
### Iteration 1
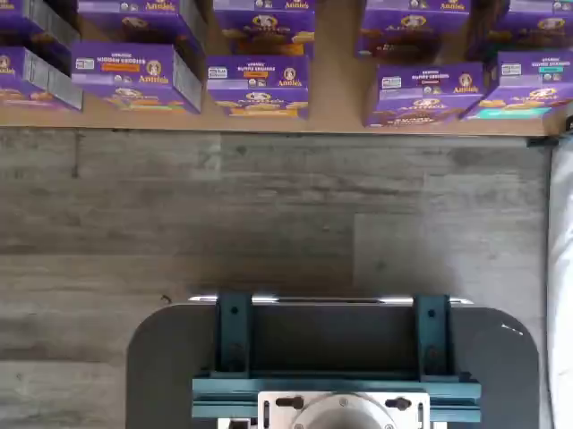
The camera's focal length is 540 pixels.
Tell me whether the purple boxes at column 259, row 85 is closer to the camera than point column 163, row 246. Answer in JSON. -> {"answer": true}

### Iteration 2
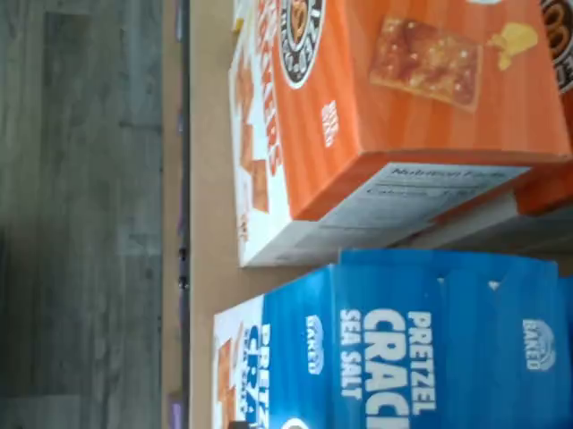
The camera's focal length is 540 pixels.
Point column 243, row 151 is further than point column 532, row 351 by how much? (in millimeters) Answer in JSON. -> {"answer_mm": 175}
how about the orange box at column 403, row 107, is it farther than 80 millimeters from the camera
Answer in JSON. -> {"answer": true}
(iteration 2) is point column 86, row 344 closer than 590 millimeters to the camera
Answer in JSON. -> {"answer": false}
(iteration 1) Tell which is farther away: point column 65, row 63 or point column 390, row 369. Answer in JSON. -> {"answer": "point column 65, row 63"}
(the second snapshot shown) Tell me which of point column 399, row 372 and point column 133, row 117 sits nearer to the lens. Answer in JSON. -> {"answer": "point column 399, row 372"}
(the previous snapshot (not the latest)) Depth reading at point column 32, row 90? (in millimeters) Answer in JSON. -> {"answer_mm": 810}
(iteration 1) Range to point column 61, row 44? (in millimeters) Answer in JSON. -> {"answer_mm": 874}
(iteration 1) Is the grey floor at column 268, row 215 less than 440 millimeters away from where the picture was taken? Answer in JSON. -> {"answer": false}
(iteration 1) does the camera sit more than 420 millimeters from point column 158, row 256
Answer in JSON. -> {"answer": true}
